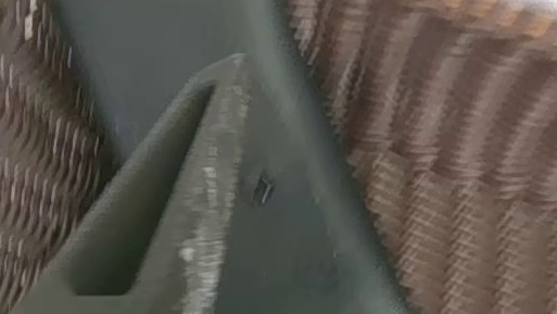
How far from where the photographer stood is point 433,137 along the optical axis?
0.307 meters

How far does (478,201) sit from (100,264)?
0.257 meters

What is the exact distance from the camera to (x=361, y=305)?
0.231 m

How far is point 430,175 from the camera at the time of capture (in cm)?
32.4

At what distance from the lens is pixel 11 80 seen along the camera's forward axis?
9.70 inches

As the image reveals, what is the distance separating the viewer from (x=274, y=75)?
0.238 metres

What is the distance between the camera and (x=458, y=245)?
313 mm

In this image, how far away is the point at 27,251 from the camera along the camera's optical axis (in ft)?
0.884

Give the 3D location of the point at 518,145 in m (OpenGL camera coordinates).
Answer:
(0.103, 0.005, -0.291)

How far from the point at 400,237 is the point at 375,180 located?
28 mm

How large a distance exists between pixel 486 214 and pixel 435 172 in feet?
0.101

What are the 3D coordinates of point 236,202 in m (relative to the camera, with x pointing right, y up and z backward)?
(-0.013, -0.015, -0.238)

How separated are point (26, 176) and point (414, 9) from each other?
147 millimetres

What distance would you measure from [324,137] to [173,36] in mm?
61

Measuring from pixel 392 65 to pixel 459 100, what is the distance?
32 millimetres

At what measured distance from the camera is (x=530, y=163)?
29.7 cm

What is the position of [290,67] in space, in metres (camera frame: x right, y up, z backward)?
(0.005, 0.030, -0.240)

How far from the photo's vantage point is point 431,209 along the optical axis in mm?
319
